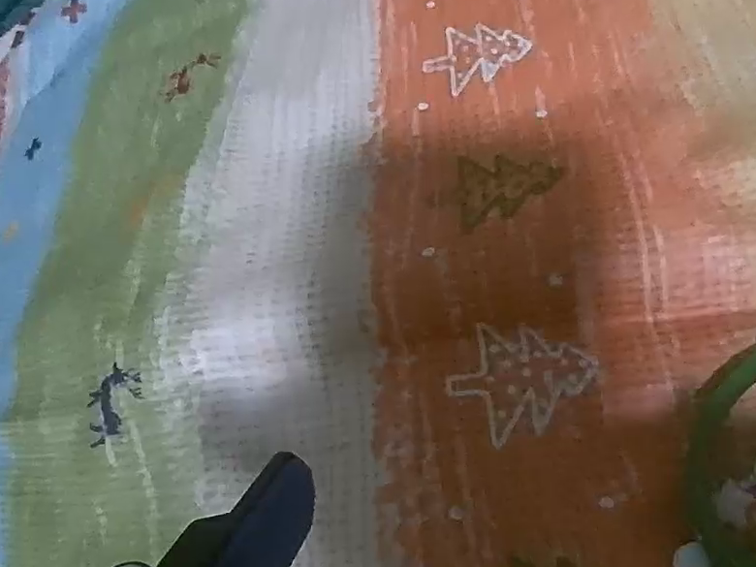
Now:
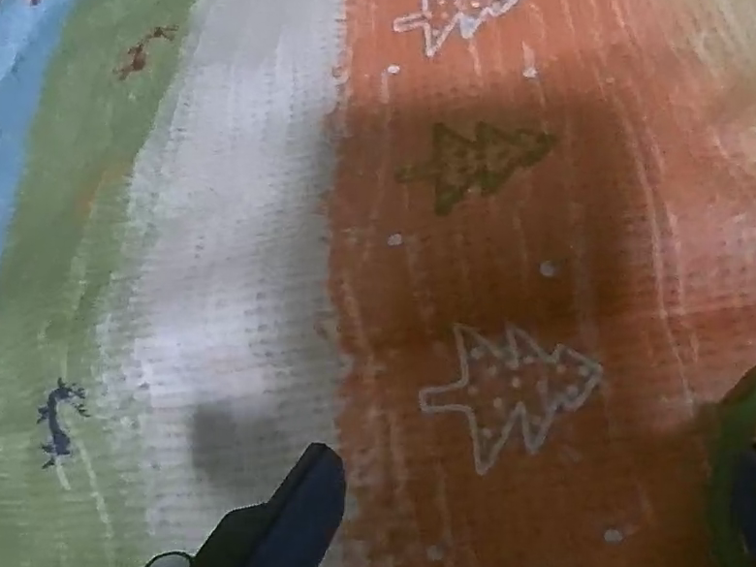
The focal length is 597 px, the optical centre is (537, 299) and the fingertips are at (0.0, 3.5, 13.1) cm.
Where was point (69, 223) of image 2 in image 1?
[120, 229]
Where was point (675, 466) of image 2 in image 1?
[658, 442]
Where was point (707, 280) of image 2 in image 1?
[686, 291]
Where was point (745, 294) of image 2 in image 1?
[720, 303]
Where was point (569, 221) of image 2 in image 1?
[573, 240]
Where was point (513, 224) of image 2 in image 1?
[526, 242]
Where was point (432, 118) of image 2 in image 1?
[457, 151]
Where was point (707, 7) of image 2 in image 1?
[694, 55]
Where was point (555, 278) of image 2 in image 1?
[561, 287]
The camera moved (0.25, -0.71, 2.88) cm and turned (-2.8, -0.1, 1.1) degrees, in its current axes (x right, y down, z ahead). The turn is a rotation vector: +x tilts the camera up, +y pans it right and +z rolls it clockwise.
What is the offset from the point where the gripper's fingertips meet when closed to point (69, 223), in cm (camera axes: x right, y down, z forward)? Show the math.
In image 1: (120, 229)
Lens distortion: too large to triangulate
Estimated depth ≈ 17.1 cm
Right of the camera ≈ -17.5 cm
Down from the camera ≈ -2.8 cm
From the fingertips = (right, down, depth) - fingertips = (-17.5, -2.8, 17.1) - (0.0, 3.5, 13.1) = (-17.5, -6.3, 4.0) cm
Would closing now pinch that exact spot? no
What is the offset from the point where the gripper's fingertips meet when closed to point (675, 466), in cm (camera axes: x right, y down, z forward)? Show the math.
In image 1: (658, 442)
Lens distortion: small
Without the rotation = (658, 442) rotated by (2.8, 0.1, -1.1) degrees = (660, 409)
Shift in y = 409 - 466 = -57 px
Pixels from centre = 409 - 299 = 110 px
Depth = (focal length · move down - pixels from centre · move ahead) / shift = (597 · (-0.71) - 110 · 2.88) / (-57) = (-423.87 - 316.8) / (-57) = -740.67 / (-57) = 13.0 cm
Right of the camera ≈ 3.2 cm
Down from the camera ≈ 3.8 cm
From the fingertips = (right, down, depth) - fingertips = (3.2, 3.8, 13.0) - (0.0, 3.5, 13.1) = (3.2, 0.3, -0.1) cm
Would closing now pinch that exact spot? maybe
